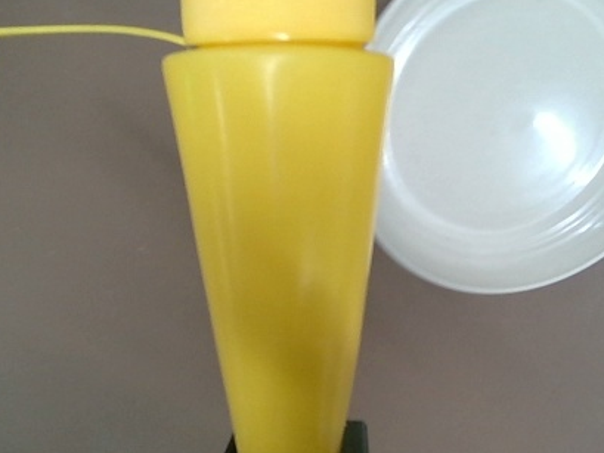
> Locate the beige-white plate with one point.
538,114
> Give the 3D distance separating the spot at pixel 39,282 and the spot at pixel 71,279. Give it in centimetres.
1.9
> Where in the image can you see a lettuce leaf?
no lettuce leaf in this image
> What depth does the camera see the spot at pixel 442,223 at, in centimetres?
33.5
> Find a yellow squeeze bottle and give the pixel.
279,260
